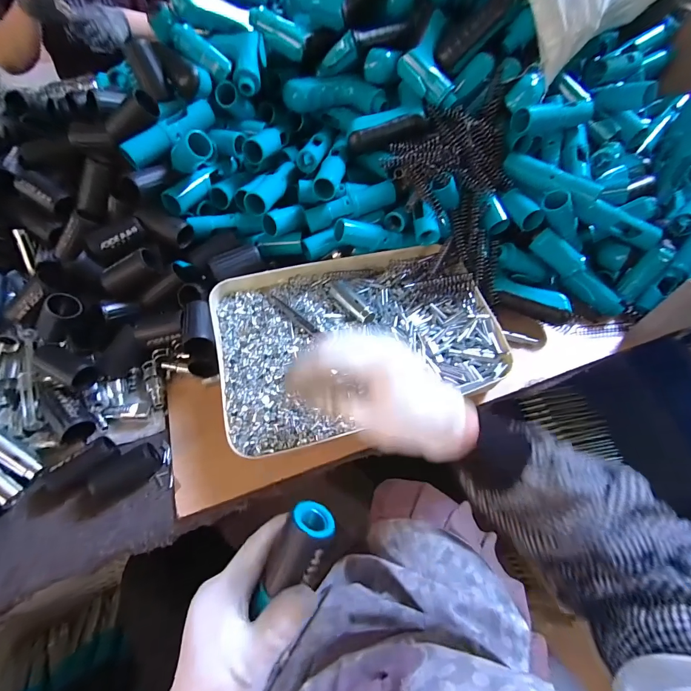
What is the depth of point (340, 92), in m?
0.463
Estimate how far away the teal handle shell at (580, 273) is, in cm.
47.0
